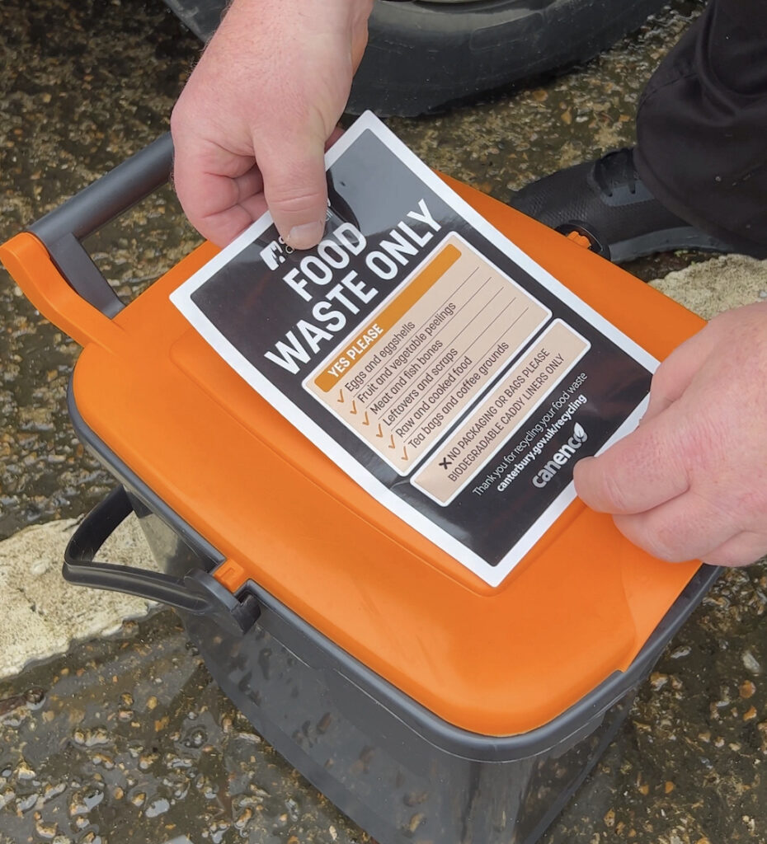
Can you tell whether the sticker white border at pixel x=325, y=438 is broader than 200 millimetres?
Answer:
No
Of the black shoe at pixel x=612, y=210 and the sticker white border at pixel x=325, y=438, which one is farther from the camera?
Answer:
black shoe
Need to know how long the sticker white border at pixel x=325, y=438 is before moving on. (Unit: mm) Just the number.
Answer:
207
